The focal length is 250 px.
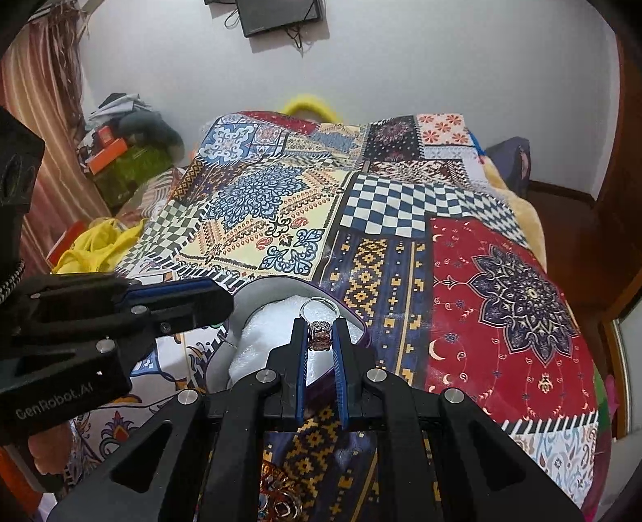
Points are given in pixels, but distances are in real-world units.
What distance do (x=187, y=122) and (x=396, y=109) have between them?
4.203 feet

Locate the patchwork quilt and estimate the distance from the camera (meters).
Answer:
[507,288], 0.156 meters

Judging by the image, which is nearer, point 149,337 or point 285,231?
point 149,337

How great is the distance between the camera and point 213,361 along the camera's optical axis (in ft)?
0.45

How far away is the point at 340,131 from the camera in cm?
62.9

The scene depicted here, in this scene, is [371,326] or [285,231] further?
[285,231]

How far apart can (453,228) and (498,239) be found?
53 millimetres

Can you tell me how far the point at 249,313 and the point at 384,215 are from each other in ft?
0.53

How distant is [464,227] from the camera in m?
0.23

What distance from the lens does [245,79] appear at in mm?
1077

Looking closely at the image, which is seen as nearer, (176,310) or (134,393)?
(176,310)

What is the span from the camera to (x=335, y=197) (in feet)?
0.86

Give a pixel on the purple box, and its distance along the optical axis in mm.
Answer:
[356, 321], 148 mm

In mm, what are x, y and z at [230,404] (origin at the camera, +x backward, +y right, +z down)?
(-61, -26, 41)

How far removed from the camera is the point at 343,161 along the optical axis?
1.601ft

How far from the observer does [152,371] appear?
165 millimetres

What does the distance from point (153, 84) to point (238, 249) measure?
174.0cm

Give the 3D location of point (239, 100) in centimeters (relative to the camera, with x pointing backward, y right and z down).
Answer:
(-117.8, -45.9, -91.8)

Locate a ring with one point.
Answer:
(321, 335)

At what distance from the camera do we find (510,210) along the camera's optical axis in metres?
0.30
